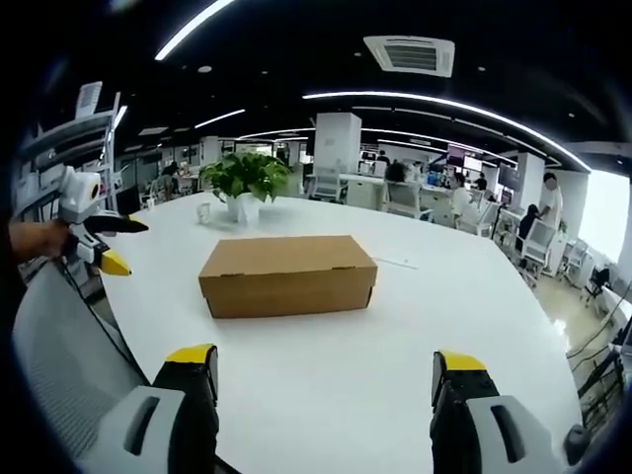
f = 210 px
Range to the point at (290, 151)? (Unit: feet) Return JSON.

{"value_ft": 18.0}

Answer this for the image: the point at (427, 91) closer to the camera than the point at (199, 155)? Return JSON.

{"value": true}

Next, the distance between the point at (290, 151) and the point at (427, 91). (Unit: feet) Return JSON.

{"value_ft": 13.3}

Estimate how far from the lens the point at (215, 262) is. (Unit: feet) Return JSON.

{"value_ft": 1.1}

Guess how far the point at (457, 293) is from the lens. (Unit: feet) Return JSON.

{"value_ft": 1.4}

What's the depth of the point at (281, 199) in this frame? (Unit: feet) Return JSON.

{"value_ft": 4.2}

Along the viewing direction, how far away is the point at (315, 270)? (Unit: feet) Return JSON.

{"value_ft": 1.1}

